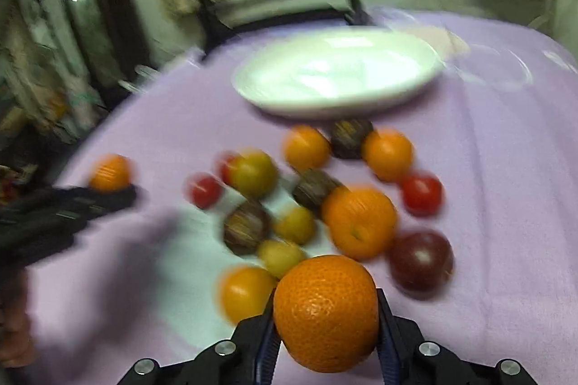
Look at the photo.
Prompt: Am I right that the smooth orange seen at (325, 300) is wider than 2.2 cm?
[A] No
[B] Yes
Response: B

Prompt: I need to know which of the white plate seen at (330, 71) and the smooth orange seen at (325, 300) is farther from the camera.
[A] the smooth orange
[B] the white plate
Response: B

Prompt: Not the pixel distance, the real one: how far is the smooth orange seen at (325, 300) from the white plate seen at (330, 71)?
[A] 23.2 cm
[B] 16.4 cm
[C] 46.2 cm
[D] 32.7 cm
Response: D

